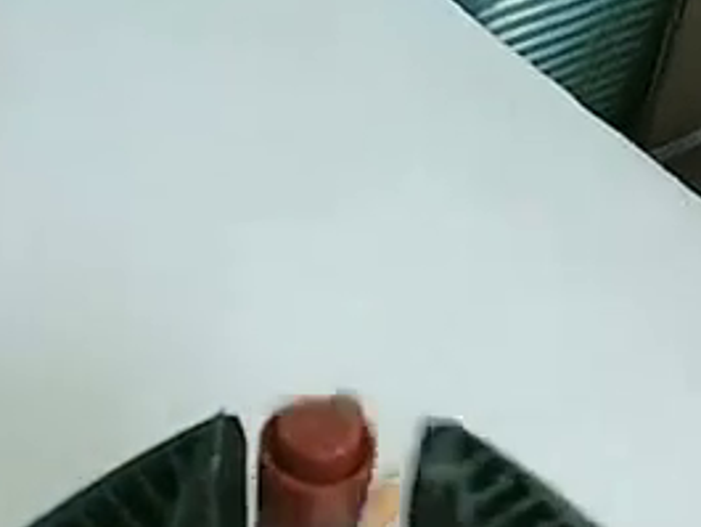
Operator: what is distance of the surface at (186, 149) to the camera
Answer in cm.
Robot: About 53.3 cm
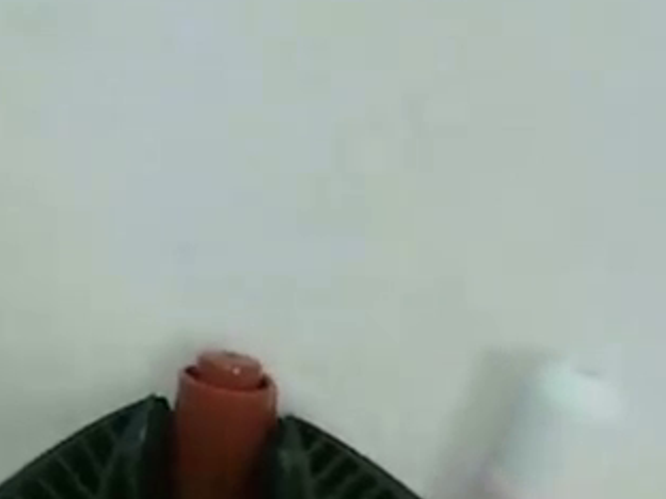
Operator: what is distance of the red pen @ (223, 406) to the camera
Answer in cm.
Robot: About 12.6 cm
